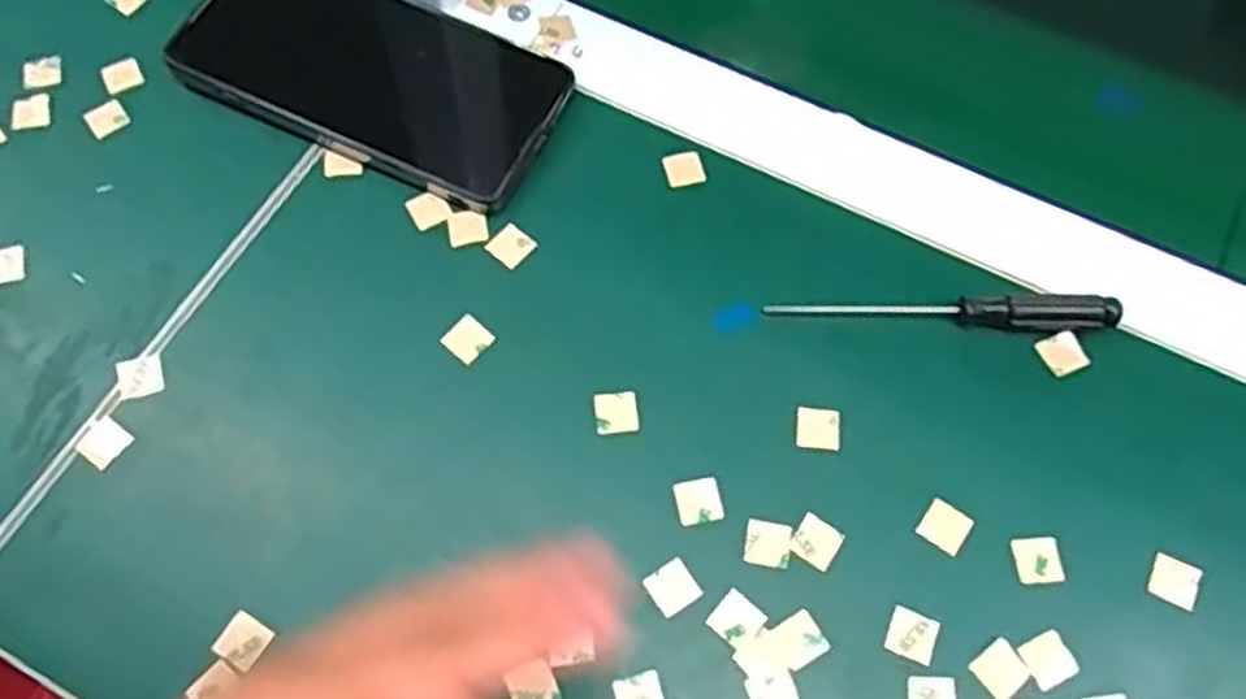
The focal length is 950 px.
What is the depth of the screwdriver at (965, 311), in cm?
36.7
